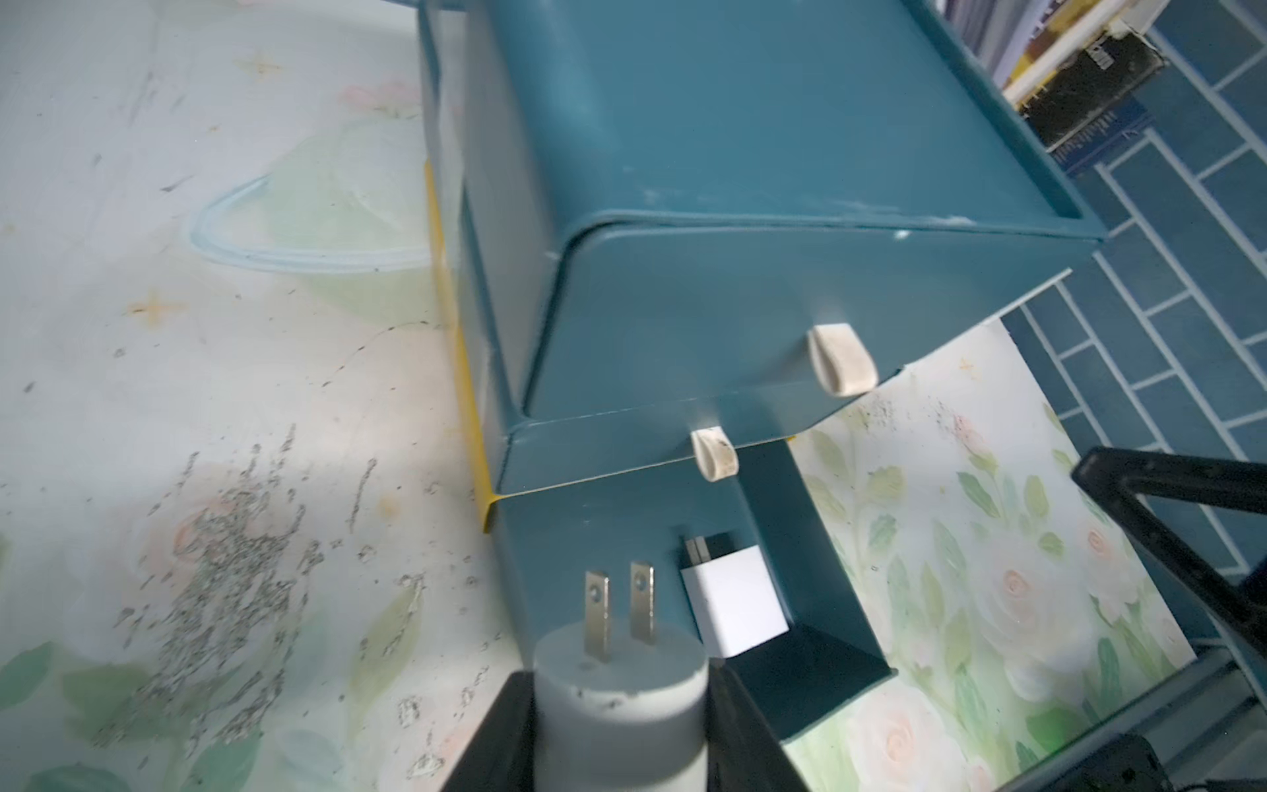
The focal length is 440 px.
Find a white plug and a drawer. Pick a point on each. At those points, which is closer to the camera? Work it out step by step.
White plug: at (733, 603), depth ~ 26.2 cm
Drawer: at (754, 137), depth ~ 9.9 cm
Depths: 9.9 < 26.2
Closer to the camera: drawer
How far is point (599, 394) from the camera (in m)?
0.131
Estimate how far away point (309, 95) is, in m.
0.344
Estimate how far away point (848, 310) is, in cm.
13.1
